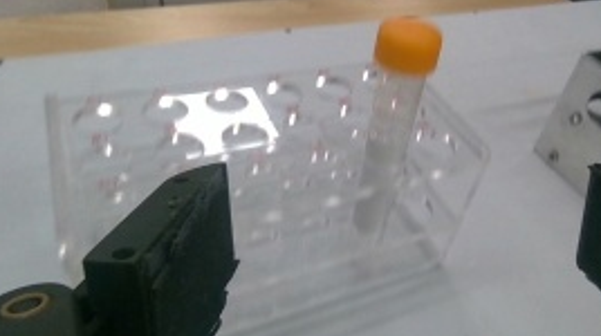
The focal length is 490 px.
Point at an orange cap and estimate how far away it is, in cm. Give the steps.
Position in the image: (407, 36)
Edge pixels: (378, 42), (438, 49)
Span in the image = sqrt((438 - 378)**2 + (49 - 42)**2) = 60 px
Physical span ~ 1.9 cm
Distance from the camera = focal length * physical span / span in the image = 490 * 1.9 / 60 = 15.5 cm
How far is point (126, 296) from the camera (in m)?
0.064
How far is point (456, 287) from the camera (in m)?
0.234
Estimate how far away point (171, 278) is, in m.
0.069
